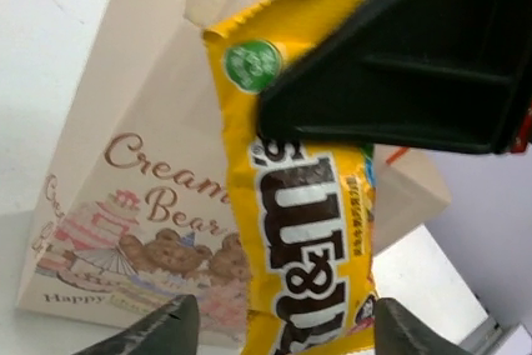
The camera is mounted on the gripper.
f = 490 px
What is the remaining forward travel for the fingers to reach the bag seen at [134, 229] in inches? -> 5.3in
What distance lies between the packet seen at [301, 196] and the tips of the gripper in inches? -> 1.3in
Looking down from my wrist, is the bag seen at [134, 229] off to my left? Reply YES or NO. -> YES
